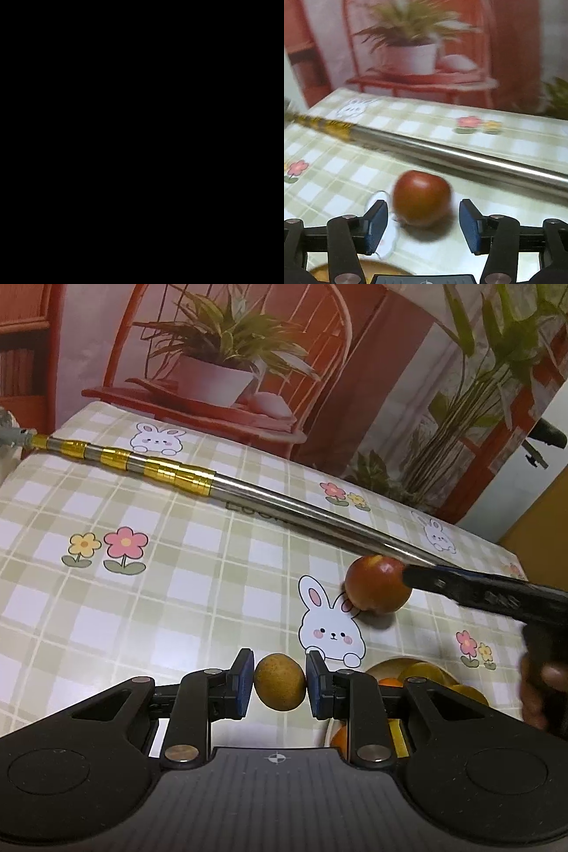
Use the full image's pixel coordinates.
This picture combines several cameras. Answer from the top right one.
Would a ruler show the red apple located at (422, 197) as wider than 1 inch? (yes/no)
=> Yes.
